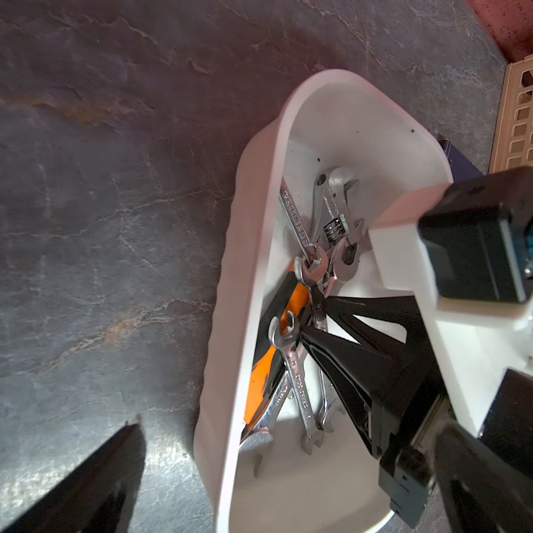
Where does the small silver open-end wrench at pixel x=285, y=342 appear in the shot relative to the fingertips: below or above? Above
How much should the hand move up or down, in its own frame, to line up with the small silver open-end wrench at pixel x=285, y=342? Down by 4.6 centimetres
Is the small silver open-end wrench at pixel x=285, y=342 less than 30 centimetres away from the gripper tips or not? Yes
